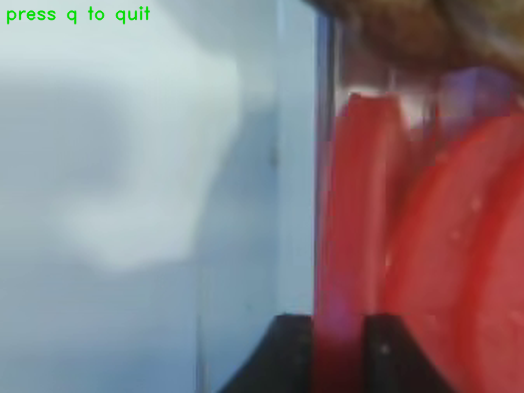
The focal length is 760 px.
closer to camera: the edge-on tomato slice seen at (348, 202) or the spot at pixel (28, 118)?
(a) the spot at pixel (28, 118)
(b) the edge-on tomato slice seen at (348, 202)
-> (b) the edge-on tomato slice seen at (348, 202)
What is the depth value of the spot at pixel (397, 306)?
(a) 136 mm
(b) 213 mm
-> (a) 136 mm
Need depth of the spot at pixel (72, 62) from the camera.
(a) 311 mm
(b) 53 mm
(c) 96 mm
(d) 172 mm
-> (d) 172 mm
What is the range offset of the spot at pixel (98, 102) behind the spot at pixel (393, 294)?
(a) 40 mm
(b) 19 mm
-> (a) 40 mm
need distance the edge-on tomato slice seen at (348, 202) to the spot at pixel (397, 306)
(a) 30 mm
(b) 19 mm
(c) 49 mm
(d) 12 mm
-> (a) 30 mm
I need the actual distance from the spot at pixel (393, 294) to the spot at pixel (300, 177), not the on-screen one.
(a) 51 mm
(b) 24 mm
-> (a) 51 mm
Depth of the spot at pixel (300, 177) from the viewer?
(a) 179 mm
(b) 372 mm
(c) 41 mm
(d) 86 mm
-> (a) 179 mm
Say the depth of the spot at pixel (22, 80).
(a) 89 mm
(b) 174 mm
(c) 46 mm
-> (b) 174 mm
